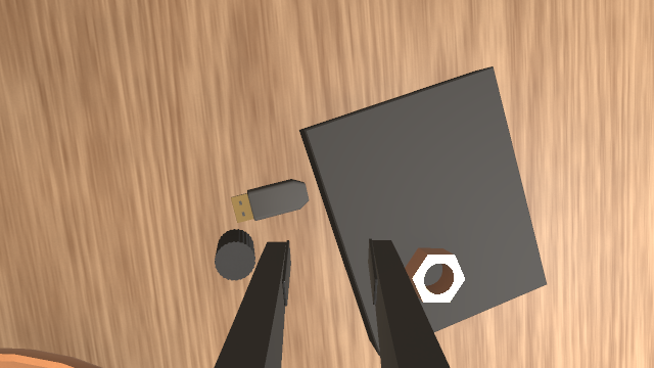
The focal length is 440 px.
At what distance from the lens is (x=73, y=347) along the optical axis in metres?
0.232

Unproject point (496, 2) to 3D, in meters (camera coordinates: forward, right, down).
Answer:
(0.255, 0.098, -0.105)

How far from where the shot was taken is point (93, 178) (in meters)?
0.224

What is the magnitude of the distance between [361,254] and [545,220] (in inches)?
5.04

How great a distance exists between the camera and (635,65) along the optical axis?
0.910 feet

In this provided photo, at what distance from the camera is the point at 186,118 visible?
0.230 meters

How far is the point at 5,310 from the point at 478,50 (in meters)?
0.290

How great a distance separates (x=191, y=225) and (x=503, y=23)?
0.212 meters

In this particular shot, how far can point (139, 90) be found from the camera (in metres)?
0.224

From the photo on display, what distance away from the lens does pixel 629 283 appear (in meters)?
0.296

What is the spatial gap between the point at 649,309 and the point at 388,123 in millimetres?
234

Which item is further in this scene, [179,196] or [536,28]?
[536,28]

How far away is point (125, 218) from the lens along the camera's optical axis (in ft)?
0.753

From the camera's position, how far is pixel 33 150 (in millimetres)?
218

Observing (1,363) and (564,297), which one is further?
(564,297)

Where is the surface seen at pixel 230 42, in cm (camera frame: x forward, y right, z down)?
(22.9, -5.0, -7.4)
